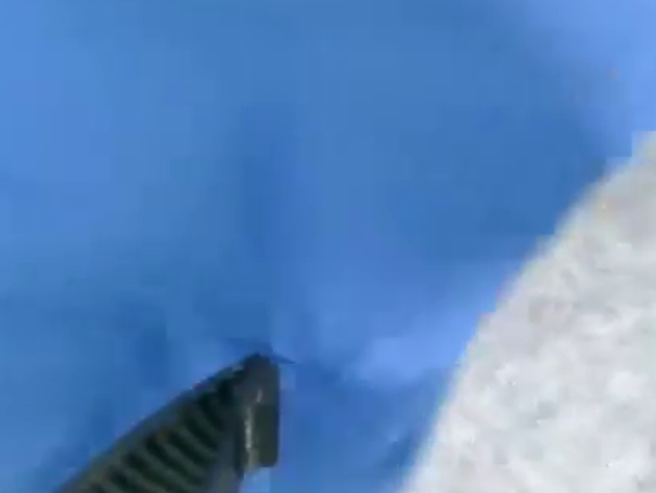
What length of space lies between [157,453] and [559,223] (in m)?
0.114

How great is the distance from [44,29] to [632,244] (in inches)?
5.47

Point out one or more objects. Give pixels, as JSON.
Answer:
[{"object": "blue shirt", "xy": [130, 115]}]

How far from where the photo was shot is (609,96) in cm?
16.8

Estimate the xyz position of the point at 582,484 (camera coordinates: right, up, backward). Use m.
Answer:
(0.068, -0.063, -0.193)

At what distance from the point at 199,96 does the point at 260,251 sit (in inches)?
1.24

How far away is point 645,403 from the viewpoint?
0.616 ft

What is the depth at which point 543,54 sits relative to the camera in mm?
164

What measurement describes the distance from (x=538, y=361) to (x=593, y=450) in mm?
30

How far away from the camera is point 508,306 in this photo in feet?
0.596

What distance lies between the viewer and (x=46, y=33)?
0.445ft

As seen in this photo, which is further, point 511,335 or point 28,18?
point 511,335

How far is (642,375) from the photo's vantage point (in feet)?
0.611

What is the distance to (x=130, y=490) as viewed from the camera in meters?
0.093

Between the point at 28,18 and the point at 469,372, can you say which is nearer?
the point at 28,18

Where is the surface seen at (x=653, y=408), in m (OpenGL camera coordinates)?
(0.085, -0.042, -0.188)

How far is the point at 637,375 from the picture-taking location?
186 mm
